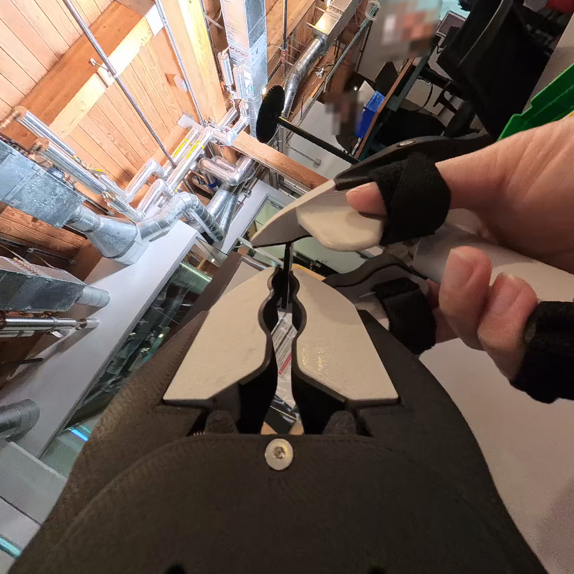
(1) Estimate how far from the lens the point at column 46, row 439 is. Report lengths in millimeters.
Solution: Approximately 2524 millimeters.
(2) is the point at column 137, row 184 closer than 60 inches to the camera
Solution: no
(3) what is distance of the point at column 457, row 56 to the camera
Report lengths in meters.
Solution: Maybe 0.762 meters.
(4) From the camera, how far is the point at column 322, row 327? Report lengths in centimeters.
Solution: That's 8.7 centimeters.
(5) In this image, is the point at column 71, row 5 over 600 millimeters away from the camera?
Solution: yes
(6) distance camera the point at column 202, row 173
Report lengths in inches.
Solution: Close to 139.0 inches.
